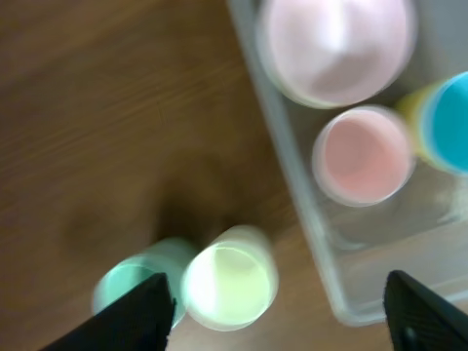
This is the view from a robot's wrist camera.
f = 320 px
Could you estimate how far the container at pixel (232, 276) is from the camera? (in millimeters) From the lens, the container at pixel (232, 276) is about 286 millimeters away.
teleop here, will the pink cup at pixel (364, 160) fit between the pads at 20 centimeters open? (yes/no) yes
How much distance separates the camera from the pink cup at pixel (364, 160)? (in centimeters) In this image, the depth of the pink cup at pixel (364, 160) is roughly 25.8 centimeters.
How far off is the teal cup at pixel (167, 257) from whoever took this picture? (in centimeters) The z-distance from the camera to the teal cup at pixel (167, 257) is 29.3 centimeters.
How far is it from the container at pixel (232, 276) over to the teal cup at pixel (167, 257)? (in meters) Straight-line distance, the container at pixel (232, 276) to the teal cup at pixel (167, 257): 0.064 meters.
